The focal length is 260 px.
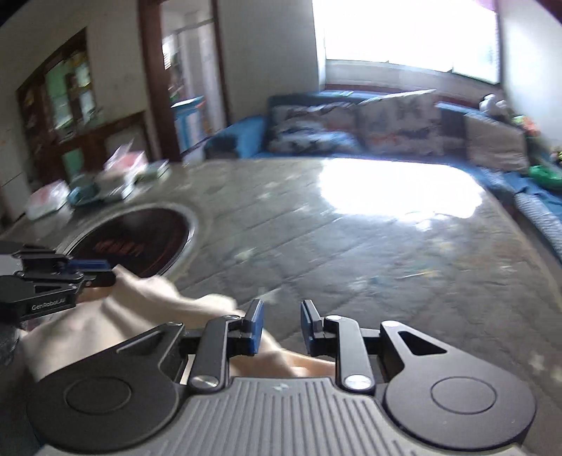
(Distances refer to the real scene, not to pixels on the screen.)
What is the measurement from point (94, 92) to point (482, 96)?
4.213 m

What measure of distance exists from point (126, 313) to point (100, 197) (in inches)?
16.04

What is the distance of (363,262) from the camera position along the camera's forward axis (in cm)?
27.0

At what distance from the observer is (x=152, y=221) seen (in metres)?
0.388

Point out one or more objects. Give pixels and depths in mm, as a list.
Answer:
- garment (141,309): 187 mm

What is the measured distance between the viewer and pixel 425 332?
188mm

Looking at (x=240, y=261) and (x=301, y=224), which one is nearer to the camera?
(x=240, y=261)

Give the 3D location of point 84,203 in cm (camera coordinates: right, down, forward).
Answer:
(-43.3, -8.7, 45.5)

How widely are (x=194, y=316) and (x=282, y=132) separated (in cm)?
173.8

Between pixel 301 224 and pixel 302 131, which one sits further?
pixel 302 131

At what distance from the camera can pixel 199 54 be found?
10.806 feet

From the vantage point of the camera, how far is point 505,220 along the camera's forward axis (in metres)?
0.312

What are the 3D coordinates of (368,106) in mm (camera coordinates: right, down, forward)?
(629, -978, 1609)

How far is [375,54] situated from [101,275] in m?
2.911

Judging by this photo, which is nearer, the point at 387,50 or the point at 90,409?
the point at 90,409

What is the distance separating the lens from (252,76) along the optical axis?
181.3 cm

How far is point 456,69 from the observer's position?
6.027ft

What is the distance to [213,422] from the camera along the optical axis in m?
0.044
